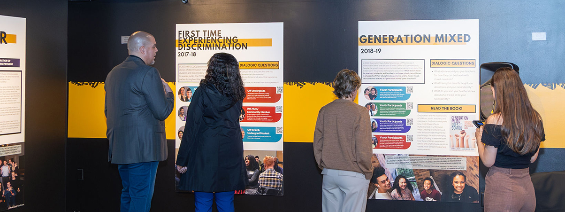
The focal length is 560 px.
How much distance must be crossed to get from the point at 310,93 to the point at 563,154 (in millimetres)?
2473

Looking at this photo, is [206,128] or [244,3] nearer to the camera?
[206,128]

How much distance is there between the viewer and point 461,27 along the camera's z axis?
199 inches

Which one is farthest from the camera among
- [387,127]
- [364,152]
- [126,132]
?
[387,127]

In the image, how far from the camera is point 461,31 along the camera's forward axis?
5045mm

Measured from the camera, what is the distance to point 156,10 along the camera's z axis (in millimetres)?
6100

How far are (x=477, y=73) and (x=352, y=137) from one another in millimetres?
1969

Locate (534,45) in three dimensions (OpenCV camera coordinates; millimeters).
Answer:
(2321, -551, 4850)

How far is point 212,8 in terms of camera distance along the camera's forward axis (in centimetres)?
590

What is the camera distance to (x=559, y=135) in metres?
4.81

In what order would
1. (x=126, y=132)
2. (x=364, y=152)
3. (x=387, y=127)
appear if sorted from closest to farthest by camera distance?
1. (x=364, y=152)
2. (x=126, y=132)
3. (x=387, y=127)

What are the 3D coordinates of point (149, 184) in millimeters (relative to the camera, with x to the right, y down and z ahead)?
(-1034, 617, 4619)

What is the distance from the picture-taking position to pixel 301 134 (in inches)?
221

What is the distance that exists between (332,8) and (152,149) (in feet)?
7.21

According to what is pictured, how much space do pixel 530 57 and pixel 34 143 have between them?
470 centimetres

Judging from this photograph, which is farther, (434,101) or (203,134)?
(434,101)

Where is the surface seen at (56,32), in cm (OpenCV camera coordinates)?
(-218, -72, 578)

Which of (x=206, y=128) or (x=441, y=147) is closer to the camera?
(x=206, y=128)

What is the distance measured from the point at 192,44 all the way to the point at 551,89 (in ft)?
11.8

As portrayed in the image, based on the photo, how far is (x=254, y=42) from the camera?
5728 millimetres

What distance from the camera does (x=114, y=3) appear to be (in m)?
6.27

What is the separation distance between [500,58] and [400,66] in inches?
36.6

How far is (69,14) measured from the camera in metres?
6.47
